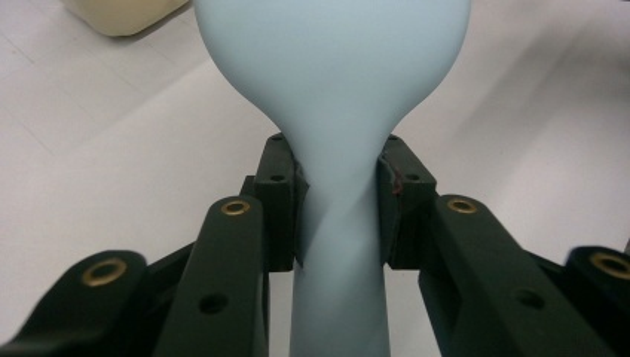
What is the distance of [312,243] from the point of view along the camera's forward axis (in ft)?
0.301

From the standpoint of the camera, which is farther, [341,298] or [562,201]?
[562,201]

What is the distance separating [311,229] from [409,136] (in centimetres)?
12.5

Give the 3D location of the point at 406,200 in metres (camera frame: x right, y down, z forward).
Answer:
(0.022, 0.005, 0.077)

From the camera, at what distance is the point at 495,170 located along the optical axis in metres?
0.187

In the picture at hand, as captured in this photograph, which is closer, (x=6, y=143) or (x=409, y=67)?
(x=409, y=67)

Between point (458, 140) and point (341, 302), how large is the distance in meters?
0.149

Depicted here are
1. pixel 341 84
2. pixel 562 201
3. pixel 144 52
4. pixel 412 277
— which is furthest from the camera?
pixel 144 52

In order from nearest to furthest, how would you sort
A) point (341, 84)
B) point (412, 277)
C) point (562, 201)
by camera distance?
1. point (341, 84)
2. point (412, 277)
3. point (562, 201)

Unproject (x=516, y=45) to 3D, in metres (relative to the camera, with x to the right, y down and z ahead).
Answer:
(0.147, -0.097, 0.234)

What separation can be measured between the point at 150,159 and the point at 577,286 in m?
0.191

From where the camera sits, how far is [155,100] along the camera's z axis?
0.660 feet

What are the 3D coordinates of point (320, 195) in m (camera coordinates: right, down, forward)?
(0.001, 0.005, 0.092)

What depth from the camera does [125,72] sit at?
21.0 cm

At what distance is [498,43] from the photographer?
23.3 cm

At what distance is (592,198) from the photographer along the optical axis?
0.182 meters

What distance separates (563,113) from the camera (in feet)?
0.681

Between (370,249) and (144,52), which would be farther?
(144,52)

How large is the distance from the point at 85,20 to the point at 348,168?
0.748 ft

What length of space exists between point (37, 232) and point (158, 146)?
0.237 feet

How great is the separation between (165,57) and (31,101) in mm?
84

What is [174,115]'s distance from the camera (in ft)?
0.646

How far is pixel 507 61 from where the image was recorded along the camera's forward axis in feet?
0.741
